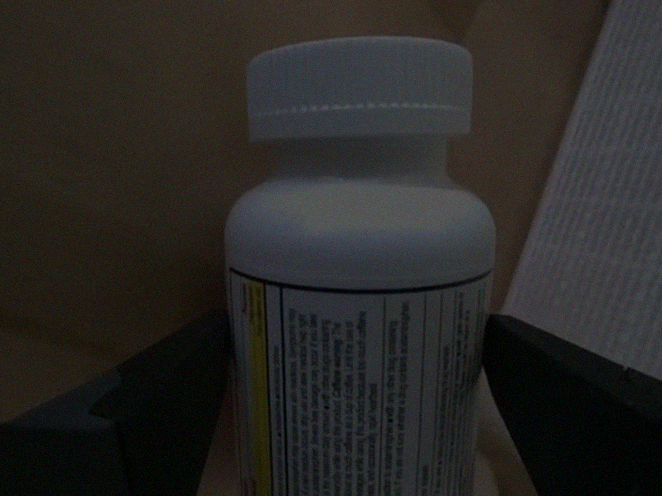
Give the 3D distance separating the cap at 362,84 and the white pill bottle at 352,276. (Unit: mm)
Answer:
34mm
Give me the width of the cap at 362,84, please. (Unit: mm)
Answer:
17mm
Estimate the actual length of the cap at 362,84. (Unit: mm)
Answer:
45mm
